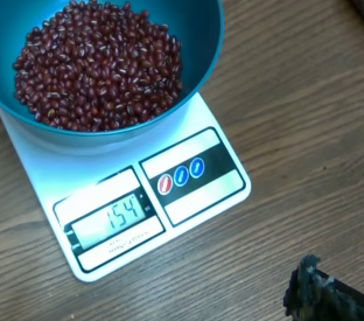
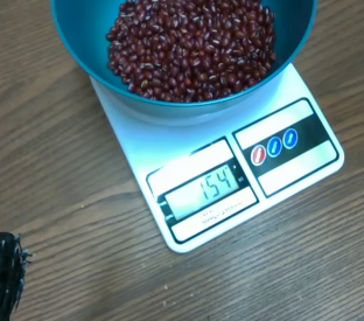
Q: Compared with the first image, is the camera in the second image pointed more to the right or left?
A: left
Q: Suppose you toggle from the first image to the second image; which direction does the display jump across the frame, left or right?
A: right
